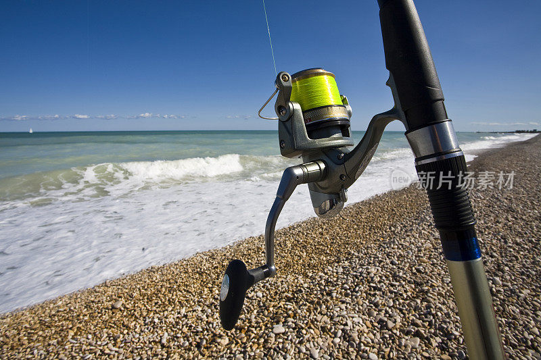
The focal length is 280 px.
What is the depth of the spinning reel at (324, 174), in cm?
35.2
